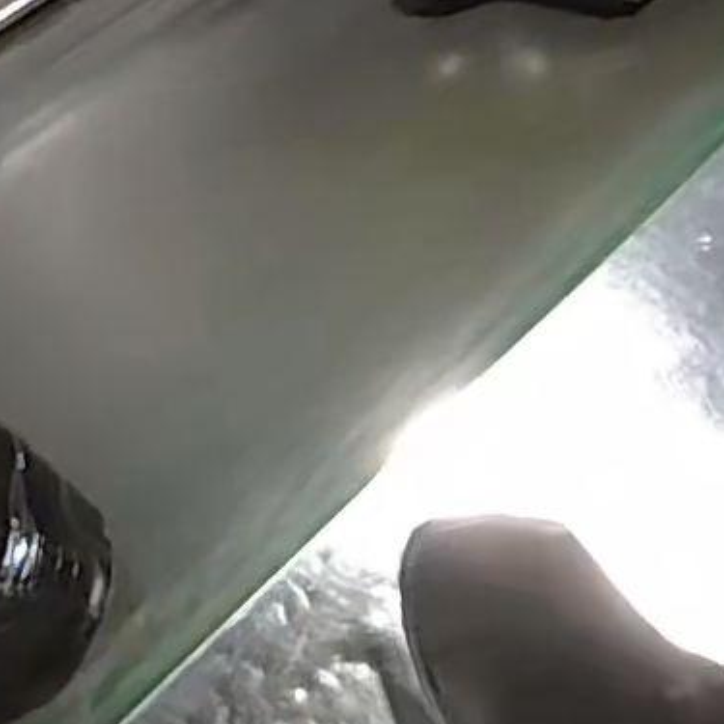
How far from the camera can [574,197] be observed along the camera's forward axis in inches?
41.49

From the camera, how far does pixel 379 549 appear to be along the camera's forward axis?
0.65 m

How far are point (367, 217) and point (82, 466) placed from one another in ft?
1.19

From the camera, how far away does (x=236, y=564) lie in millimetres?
680

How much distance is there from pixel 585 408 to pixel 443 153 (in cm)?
42.0

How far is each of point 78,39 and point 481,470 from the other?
21.27 inches

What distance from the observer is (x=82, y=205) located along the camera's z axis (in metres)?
1.00

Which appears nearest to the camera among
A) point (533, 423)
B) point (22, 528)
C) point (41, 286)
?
point (22, 528)

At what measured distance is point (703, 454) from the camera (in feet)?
2.34

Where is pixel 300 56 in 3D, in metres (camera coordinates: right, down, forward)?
(-0.057, -0.280, 1.047)

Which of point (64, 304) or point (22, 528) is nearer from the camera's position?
point (22, 528)

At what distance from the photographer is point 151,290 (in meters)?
1.04

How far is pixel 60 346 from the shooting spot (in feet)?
3.31

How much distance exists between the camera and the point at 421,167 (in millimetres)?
1081

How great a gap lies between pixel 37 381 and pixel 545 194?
0.50m

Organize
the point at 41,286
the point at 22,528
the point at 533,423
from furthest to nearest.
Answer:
the point at 41,286 > the point at 533,423 > the point at 22,528

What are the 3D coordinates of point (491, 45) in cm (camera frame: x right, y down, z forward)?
(11.7, -28.4, 102.5)

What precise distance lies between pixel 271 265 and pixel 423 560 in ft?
1.87

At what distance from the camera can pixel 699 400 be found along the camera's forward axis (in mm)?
730

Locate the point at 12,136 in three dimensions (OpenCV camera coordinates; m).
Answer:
(-0.298, -0.191, 0.961)

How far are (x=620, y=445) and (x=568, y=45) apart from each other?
470mm

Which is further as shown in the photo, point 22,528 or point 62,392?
point 62,392
